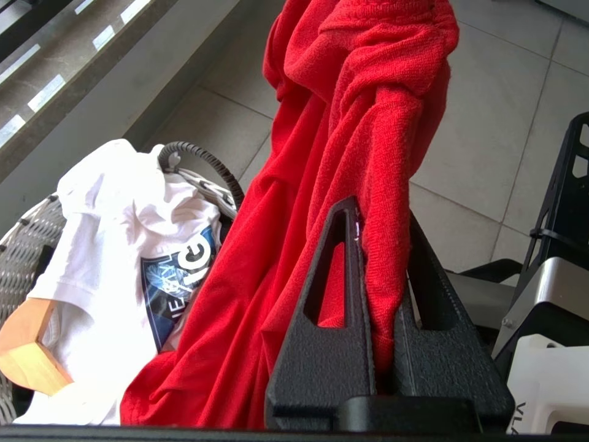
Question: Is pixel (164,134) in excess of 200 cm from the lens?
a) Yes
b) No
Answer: b) No

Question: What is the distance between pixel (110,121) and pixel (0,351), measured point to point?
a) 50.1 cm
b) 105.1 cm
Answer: a) 50.1 cm

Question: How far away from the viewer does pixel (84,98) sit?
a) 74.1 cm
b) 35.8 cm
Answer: a) 74.1 cm

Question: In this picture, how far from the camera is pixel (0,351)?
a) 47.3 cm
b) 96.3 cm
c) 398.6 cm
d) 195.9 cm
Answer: a) 47.3 cm

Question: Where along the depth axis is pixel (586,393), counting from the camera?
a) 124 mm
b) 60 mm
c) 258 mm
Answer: c) 258 mm

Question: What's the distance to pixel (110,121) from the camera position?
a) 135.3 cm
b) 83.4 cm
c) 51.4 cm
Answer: b) 83.4 cm

